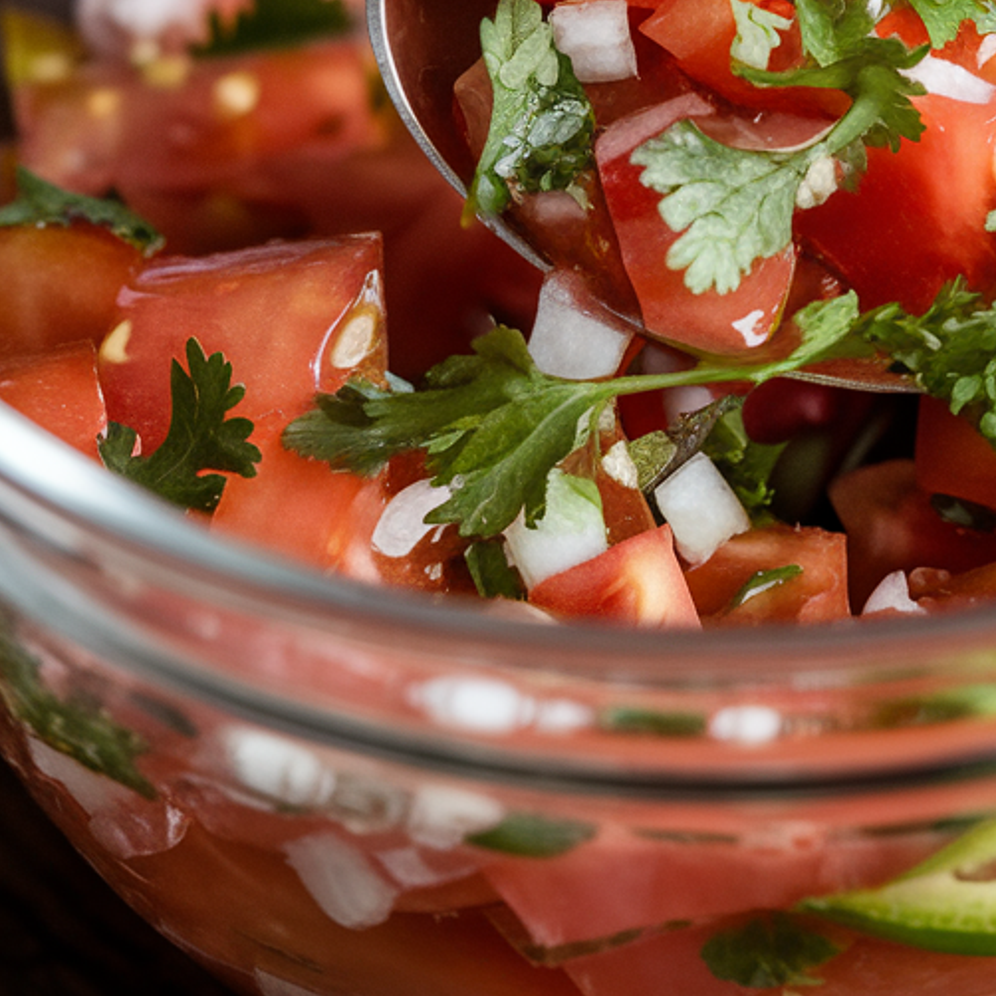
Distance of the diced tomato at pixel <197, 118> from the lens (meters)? 0.269 meters
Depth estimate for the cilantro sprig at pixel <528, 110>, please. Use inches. 8.7 inches
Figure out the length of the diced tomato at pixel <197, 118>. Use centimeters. 3.0 centimeters
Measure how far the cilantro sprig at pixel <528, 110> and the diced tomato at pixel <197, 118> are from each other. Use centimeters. 5.7 centimeters
